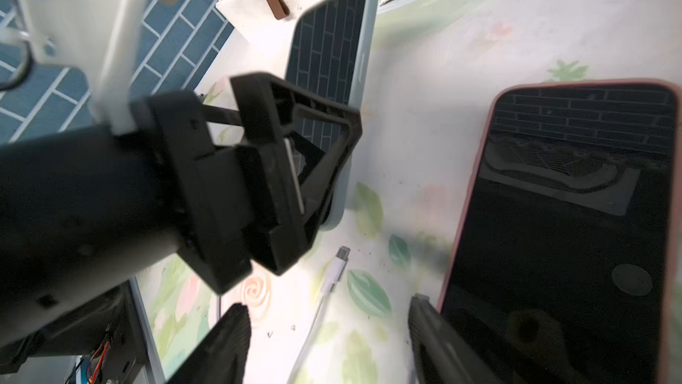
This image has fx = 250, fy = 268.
Query: What's the depth of the pink phone located at (554, 301) in this frame?
Options: 11 centimeters | 8 centimeters
Result: 11 centimeters
Query: Is the target, the pink phone located at (554, 301), left or right of where the fingers are?
Options: left | right
Result: right
